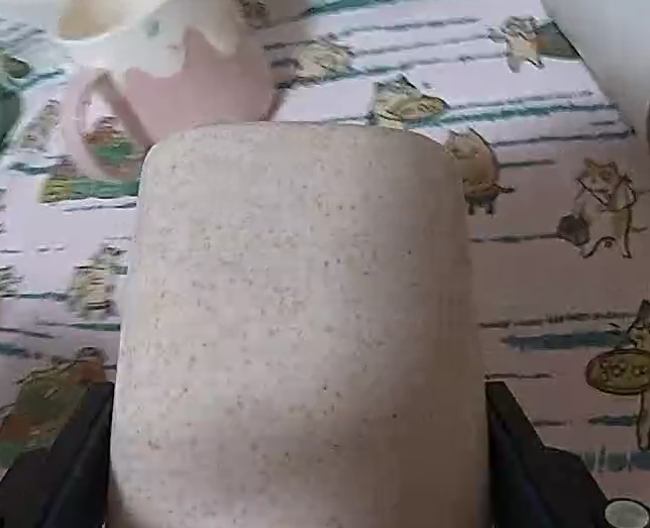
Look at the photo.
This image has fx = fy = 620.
From the camera's viewpoint, the farther of the point at (630, 391) and the point at (401, 512) is the point at (630, 391).
From the camera's viewpoint, the farther of the point at (393, 478) and the point at (649, 285) is the point at (649, 285).
The depth of the point at (243, 496) is 86 millimeters.
The image puts the point at (200, 155) at a depth of 106 millimeters.
The z-distance from the camera to the point at (297, 379) is 92 millimeters.
Between the point at (200, 155) and the point at (630, 391), the distance is 152 millimeters.
